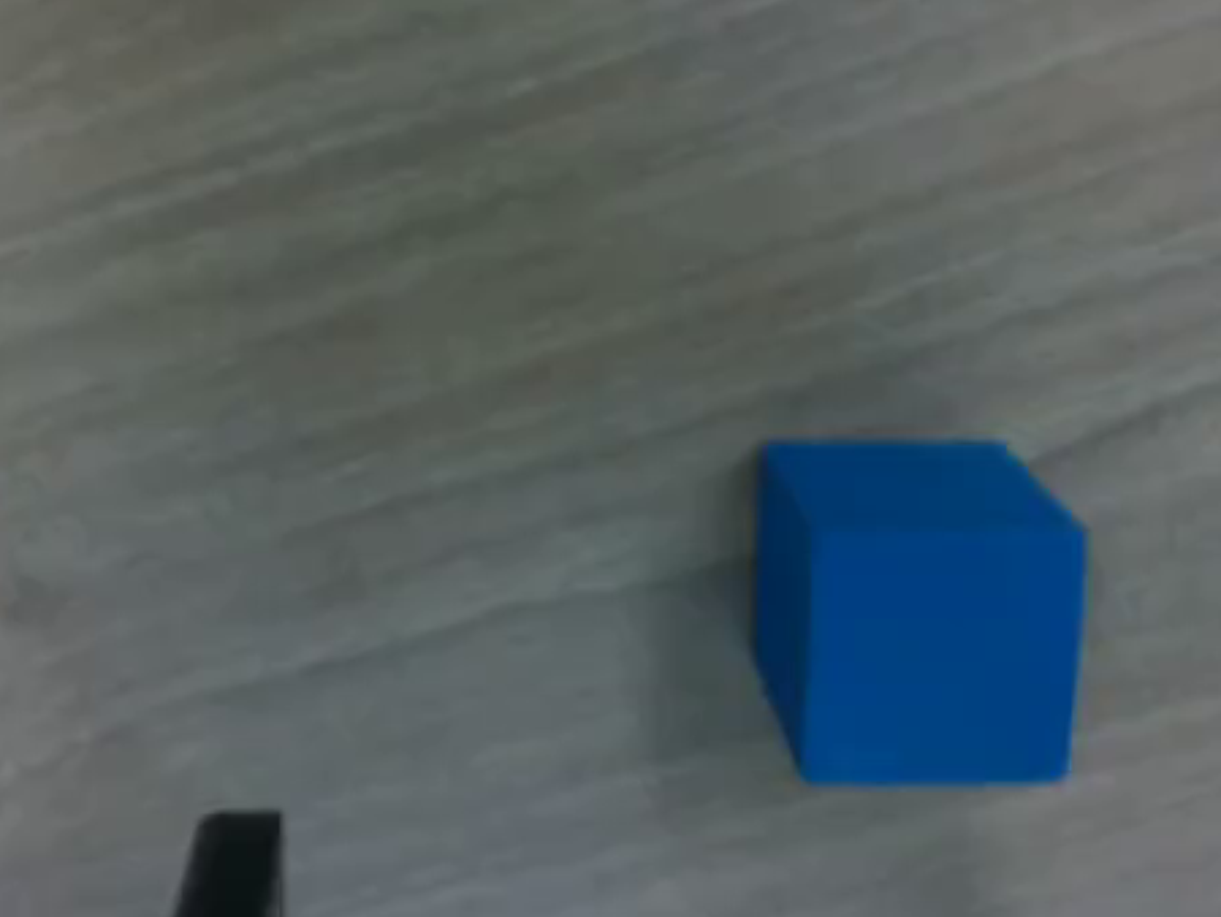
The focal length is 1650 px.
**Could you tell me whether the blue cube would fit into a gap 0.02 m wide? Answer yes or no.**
no

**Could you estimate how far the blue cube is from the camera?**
0.155 m

